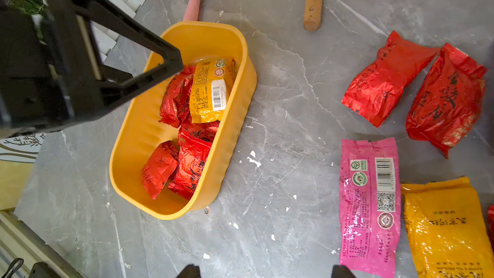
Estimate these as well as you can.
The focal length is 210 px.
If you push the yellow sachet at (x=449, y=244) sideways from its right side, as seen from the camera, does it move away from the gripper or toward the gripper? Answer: toward the gripper
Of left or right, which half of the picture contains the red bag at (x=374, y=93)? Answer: right
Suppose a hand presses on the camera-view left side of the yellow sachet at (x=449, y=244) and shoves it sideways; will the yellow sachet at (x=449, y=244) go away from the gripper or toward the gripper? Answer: away from the gripper
